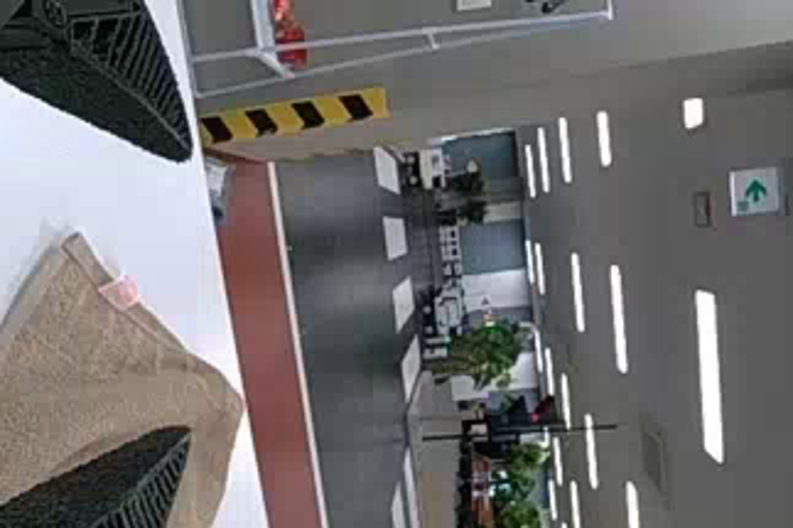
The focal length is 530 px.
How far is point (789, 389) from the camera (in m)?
2.93
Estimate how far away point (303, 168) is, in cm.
365.7
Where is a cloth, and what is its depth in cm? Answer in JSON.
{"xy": [89, 379], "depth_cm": 34.4}
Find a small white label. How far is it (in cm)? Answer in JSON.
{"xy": [759, 197], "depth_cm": 270.5}
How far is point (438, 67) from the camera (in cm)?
195.0
